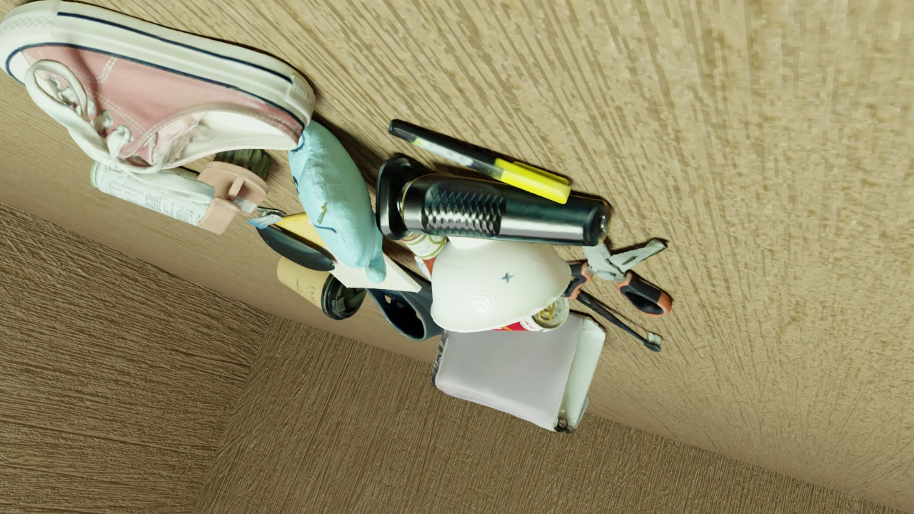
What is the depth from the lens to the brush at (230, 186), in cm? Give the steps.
Edges: (220, 152), (220, 234)
True size across the view ≈ 7.8 cm
Size in the image = 234 − 152 = 82 px
Focal length ≈ 660 px
Distance = focal length × true size ÷ size in the image = 660 × 7.8 ÷ 82 = 62.8 cm
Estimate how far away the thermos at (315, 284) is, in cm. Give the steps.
Edges: (276, 269), (359, 309)
True size across the view ≈ 14.1 cm
Size in the image = √((359 − 276)² + (309 − 269)²) = 92 px
Distance = focal length × true size ÷ size in the image = 660 × 14.1 ÷ 92 = 101.2 cm
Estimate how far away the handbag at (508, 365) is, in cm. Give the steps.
Edges: (432, 371), (594, 371)
True size across the view ≈ 21.0 cm
Size in the image = 594 − 432 = 162 px
Distance = focal length × true size ÷ size in the image = 660 × 21.0 ÷ 162 = 85.6 cm
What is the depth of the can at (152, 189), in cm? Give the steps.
Edges: (92, 163), (209, 205)
True size across the view ≈ 14.4 cm
Size in the image = √((209 − 92)² + (205 − 163)²) = 124 px
Distance = focal length × true size ÷ size in the image = 660 × 14.4 ÷ 124 = 76.6 cm
